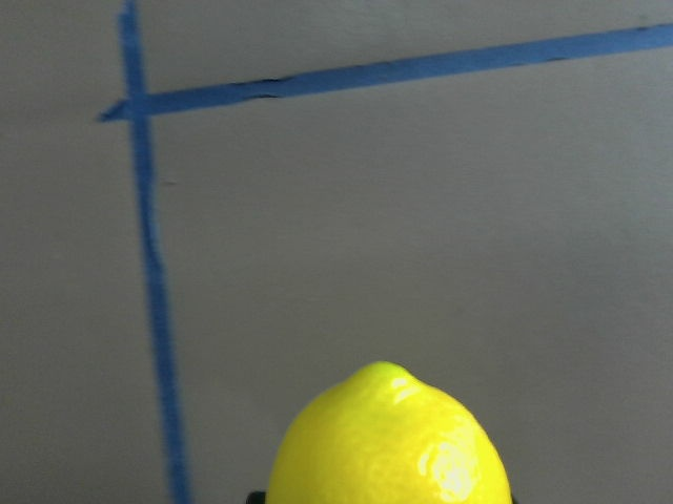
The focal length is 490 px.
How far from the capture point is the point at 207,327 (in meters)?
0.223

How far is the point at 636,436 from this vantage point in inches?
8.19

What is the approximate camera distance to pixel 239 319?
0.222m

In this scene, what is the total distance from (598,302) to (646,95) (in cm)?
9.4

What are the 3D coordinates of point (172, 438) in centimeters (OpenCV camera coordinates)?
(-7.5, 8.6, 22.1)

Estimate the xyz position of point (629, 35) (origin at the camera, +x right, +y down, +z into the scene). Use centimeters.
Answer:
(13.0, -9.6, 21.5)

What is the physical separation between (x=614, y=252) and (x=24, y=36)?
292 millimetres

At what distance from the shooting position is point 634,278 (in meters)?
0.211

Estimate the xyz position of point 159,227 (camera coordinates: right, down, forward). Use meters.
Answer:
(-0.083, -0.011, 0.226)

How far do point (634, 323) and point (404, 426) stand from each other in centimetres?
14.5

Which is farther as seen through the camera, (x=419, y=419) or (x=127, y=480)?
(x=127, y=480)

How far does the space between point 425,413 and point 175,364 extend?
0.457ft

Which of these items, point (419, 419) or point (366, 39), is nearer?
point (419, 419)

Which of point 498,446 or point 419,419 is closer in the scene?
point 419,419

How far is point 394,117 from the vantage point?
22.1cm

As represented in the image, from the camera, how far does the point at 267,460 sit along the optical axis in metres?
0.218

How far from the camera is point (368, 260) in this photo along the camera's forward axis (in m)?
0.219

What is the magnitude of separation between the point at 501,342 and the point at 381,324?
53 millimetres

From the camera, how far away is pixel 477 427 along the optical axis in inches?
5.06

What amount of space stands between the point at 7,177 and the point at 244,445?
0.169 m

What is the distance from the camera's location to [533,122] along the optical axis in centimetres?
21.7
